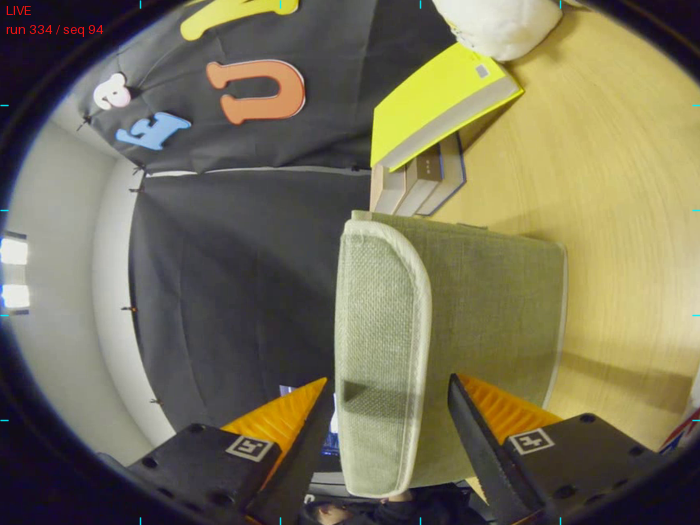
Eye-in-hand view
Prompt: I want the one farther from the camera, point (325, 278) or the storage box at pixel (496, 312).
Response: point (325, 278)

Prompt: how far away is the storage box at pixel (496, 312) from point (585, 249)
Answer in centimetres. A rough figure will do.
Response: 10

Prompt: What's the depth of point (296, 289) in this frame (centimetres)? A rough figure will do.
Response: 94

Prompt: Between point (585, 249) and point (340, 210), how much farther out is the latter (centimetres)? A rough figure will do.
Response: 79

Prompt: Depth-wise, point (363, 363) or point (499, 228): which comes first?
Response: point (363, 363)

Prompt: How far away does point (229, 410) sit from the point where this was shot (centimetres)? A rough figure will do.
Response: 95

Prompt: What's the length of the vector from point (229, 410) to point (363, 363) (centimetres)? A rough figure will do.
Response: 128

